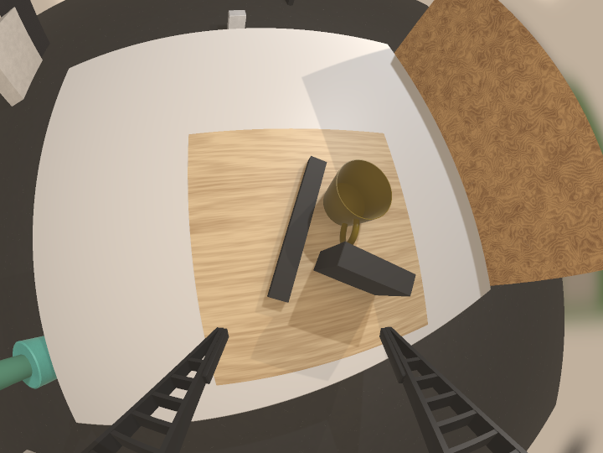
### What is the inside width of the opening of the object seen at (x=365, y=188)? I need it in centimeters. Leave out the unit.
9

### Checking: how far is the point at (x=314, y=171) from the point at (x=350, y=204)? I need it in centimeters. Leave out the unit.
8

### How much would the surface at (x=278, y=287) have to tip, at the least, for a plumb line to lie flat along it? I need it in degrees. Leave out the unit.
90

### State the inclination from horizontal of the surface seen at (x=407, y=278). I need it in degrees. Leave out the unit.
0

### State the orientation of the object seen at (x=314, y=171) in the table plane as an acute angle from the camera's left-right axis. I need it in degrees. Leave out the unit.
74

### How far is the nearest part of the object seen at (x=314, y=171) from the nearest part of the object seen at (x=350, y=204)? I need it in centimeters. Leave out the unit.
1

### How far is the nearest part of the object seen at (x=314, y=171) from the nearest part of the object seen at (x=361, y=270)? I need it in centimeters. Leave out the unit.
3

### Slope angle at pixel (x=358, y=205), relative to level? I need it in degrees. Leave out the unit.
0

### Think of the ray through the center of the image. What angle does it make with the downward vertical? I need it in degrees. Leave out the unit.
20

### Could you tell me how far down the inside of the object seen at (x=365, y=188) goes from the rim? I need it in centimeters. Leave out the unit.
7

